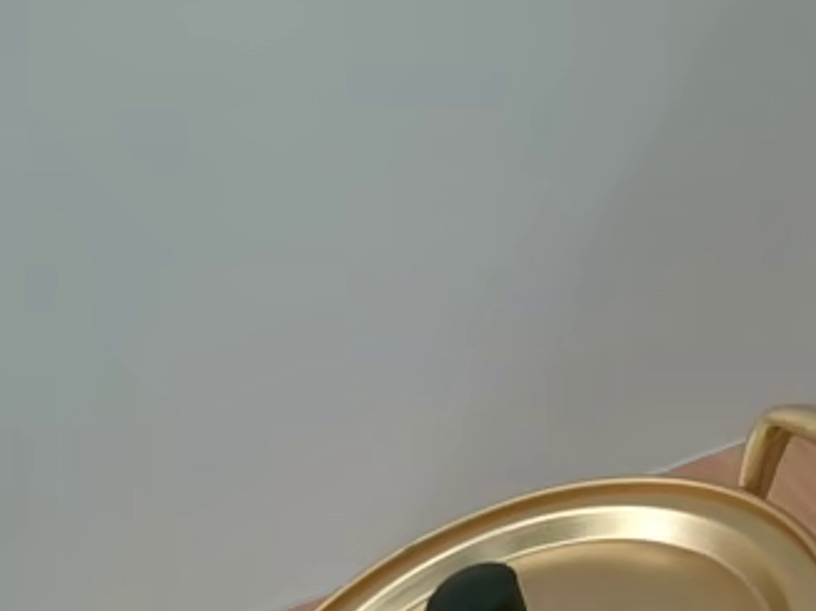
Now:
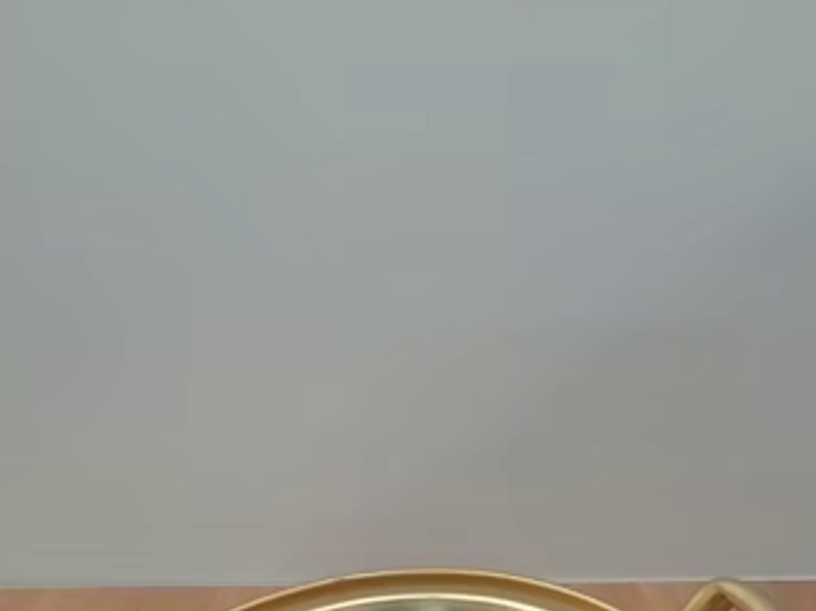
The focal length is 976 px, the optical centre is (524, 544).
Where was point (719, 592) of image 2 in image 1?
[771, 424]
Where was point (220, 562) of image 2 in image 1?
[313, 573]
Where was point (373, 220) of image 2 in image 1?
[324, 194]
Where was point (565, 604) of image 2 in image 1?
[626, 494]
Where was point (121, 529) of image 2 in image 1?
[213, 575]
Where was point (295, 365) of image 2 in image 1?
[308, 362]
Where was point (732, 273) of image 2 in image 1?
[693, 105]
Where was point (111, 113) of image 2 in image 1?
[49, 189]
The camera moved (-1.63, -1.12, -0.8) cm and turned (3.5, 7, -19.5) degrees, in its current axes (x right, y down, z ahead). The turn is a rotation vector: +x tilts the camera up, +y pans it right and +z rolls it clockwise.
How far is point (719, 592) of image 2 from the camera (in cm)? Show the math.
Match in image 1: (771, 424)
Lens distortion: small
Without the rotation = (771, 424) rotated by (-3.5, -7, 19.5) degrees = (664, 552)
Shift in x = 664 - 719 = -55 px
Pixels from centre = 664 - 524 = 140 px
Depth = (focal length * move right - pixels from centre * move ahead) / shift = (976 * (-1.63) - 140 * (-0.8)) / (-55) = (-1590.88 - (-112)) / (-55) = -1478.88 / (-55) = 26.9 cm
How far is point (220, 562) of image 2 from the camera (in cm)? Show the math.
Match in image 1: (313, 573)
Lens distortion: small
Without the rotation = (313, 573) rotated by (-3.5, -7, 19.5) degrees = (178, 538)
Shift in x = 178 - 220 = -42 px
Pixels from centre = 178 - 524 = -346 px
Depth = (focal length * move right - pixels from centre * move ahead) / shift = (976 * (-1.63) - (-346) * (-0.8)) / (-42) = (-1590.88 - 276.8) / (-42) = -1867.68 / (-42) = 44.5 cm
